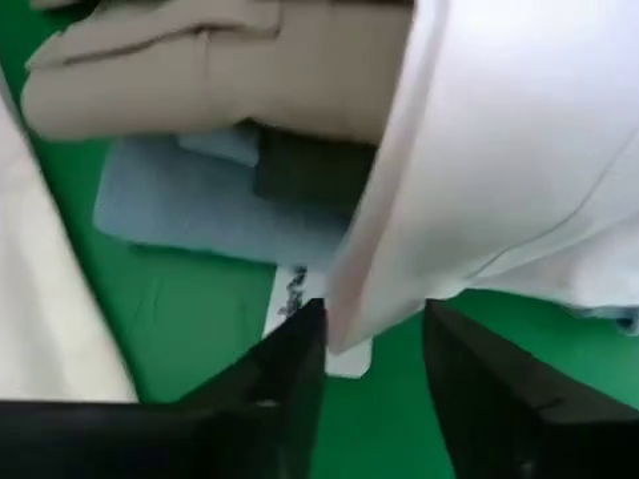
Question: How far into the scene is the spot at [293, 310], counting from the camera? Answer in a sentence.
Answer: It's 14.9cm away.

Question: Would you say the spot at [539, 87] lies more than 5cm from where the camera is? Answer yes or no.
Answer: yes

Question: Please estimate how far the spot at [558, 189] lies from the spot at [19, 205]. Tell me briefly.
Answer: 15.9cm or so.

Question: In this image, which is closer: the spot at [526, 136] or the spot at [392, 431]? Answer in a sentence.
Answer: The spot at [526, 136] is in front.

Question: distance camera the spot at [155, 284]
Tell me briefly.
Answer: 14.8cm or so.

